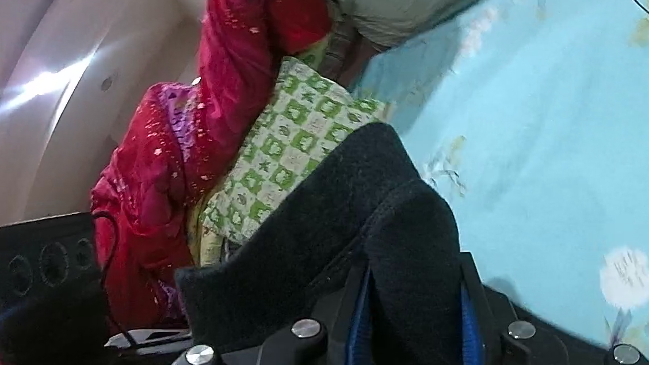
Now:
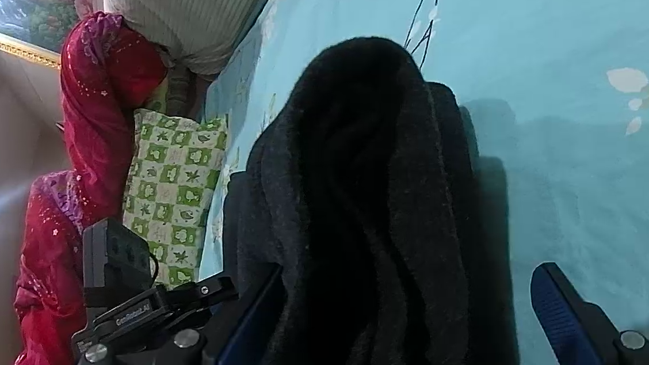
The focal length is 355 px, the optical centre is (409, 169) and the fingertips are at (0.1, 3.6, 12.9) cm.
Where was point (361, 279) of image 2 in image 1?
out of view
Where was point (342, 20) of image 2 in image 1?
[594, 118]
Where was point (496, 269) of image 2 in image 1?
out of view
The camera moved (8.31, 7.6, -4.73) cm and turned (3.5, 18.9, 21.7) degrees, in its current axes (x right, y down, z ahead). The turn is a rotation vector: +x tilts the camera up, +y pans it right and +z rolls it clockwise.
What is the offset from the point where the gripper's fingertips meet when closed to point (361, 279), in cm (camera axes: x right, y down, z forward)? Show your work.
In image 1: out of view, so can't triangulate
Depth by eye ≈ 10.0 cm
Right of the camera = (x - centre x) × depth / focal length = (361 - 409) × 10.0 / 355 = -1.4 cm
Down from the camera = (y - centre y) × depth / focal length = (279 - 169) × 10.0 / 355 = 3.1 cm
Offset = (right, down, depth) - fingertips = (-1.4, 3.1, 10.0) - (0.1, 3.6, 12.9) = (-1.5, -0.5, -2.9) cm
If I closed now, would that point be between the fingertips? maybe
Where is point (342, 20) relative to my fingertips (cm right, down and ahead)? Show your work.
In image 1: (594, 118)
Lens distortion: too large to triangulate
Depth by eye ≈ 26.8 cm
Right of the camera ≈ -5.5 cm
Down from the camera ≈ -12.1 cm
Offset = (right, down, depth) - fingertips = (-5.5, -12.1, 26.8) - (0.1, 3.6, 12.9) = (-5.6, -15.7, 13.9) cm
If I closed now, would that point be between the fingertips? no
